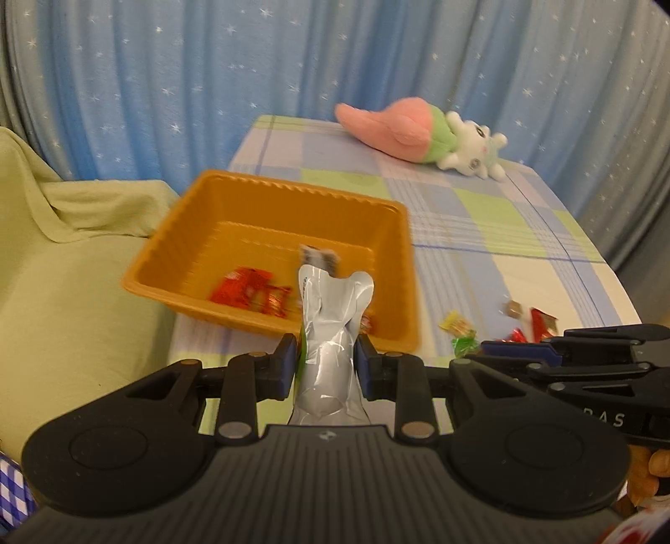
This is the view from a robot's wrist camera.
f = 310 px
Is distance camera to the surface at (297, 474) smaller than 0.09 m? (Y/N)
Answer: Y
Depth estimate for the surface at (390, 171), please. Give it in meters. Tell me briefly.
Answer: The surface at (390, 171) sits about 0.572 m away.
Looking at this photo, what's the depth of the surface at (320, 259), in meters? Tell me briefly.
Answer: Maybe 0.355 m.
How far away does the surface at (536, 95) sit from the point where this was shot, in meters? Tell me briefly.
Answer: It's 0.640 m away.
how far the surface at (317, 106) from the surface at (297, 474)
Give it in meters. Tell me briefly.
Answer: Around 0.822 m, point to point.
